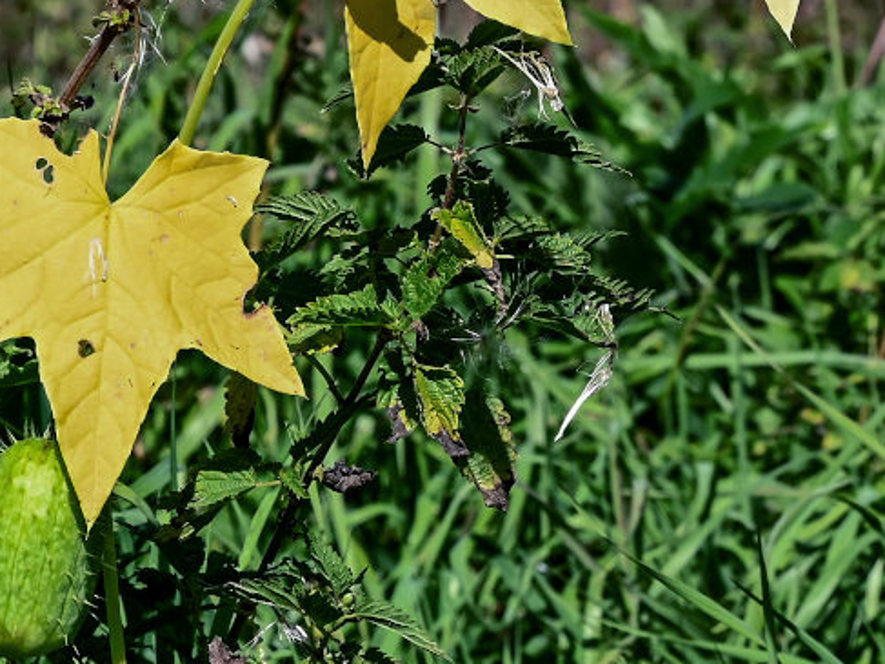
**Question:** Tell me the distance between the yellow-green leaf at <91, 281> and the spiny green fruit at <24, 553>.
**Answer:** Around 0.064 m.

**Question:** Quick sanity check: the yellow-green leaf at <91, 281> more than 0.4 m out from the camera? True or false?
**Answer:** true

**Question:** Tell me: the spot at <520, 281> or the spot at <569, 626>, which is nearer the camera?
**Answer:** The spot at <520, 281> is closer.

**Question:** How much distance lies between the spot at <417, 364> and the spot at <364, 648>, point to point?
**Answer:** roughly 0.072 m

